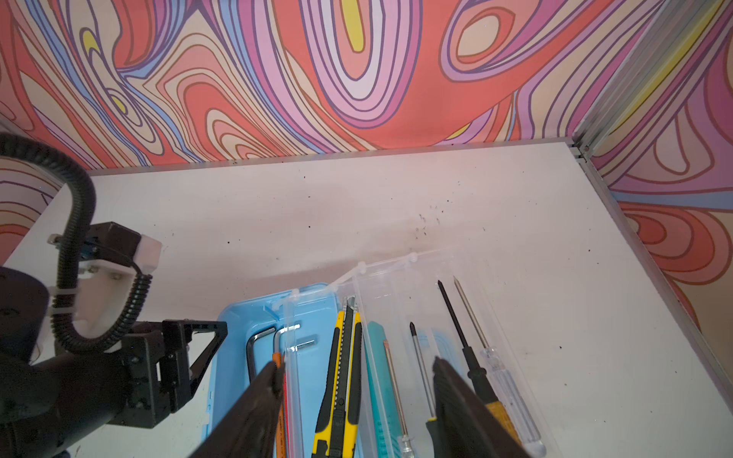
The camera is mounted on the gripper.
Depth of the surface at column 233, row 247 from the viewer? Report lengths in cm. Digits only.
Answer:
46.6
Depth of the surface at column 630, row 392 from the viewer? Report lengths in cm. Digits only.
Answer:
30.2
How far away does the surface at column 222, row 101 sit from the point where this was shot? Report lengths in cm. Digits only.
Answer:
50.6
